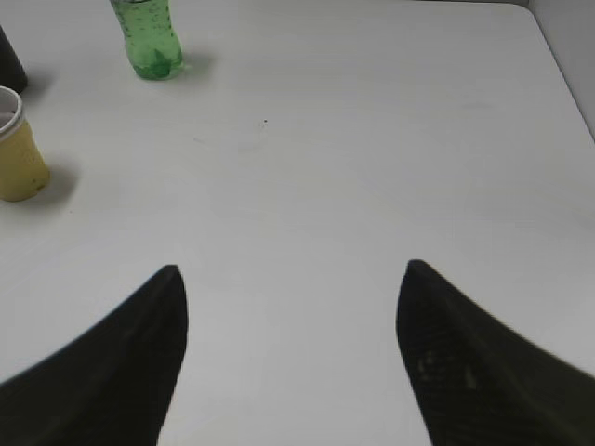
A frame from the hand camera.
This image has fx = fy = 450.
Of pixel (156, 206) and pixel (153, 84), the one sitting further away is pixel (153, 84).
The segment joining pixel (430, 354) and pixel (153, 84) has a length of forty-nine centimetres.
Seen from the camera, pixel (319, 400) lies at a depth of thirty-one centimetres.
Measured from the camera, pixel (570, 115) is forty-eight centimetres away.
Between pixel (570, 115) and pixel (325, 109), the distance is twenty-six centimetres.
